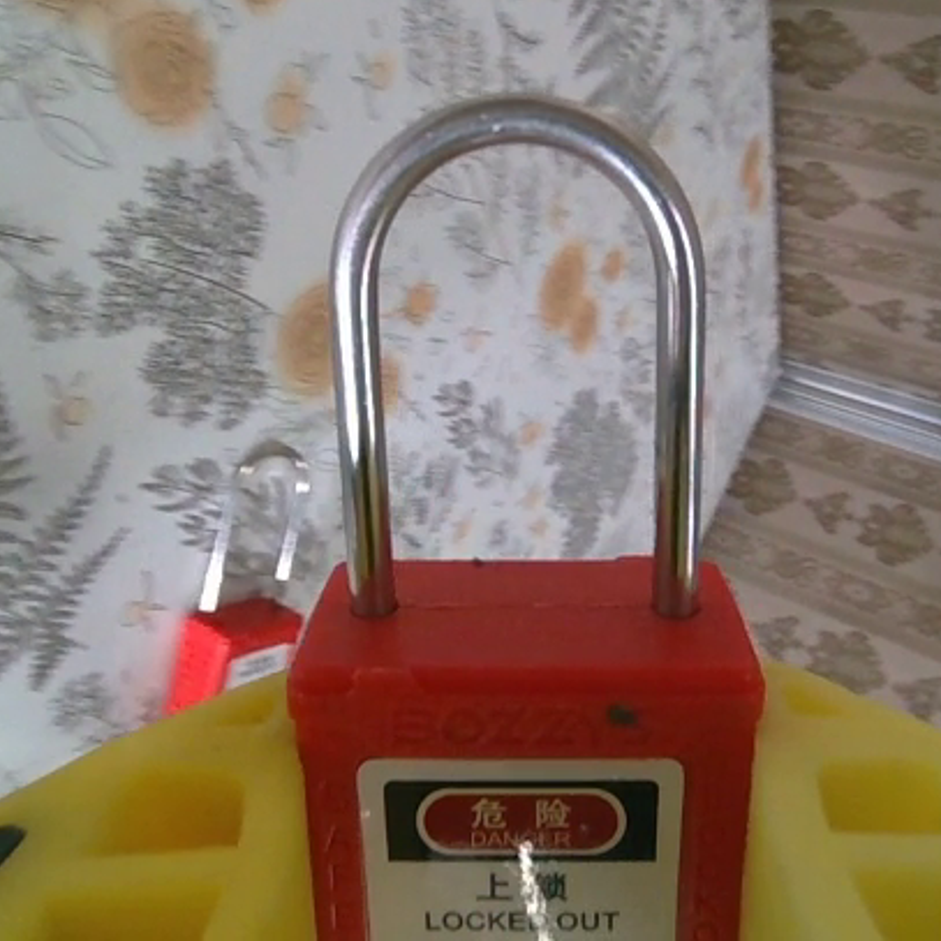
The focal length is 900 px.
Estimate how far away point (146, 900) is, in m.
0.060
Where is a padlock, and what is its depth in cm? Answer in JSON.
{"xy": [525, 738], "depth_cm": 7.1}
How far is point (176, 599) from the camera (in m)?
0.285
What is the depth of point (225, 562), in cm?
29.9
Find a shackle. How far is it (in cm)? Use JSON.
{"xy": [512, 119], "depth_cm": 6.6}
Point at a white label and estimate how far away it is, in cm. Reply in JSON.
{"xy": [542, 849], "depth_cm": 7.4}
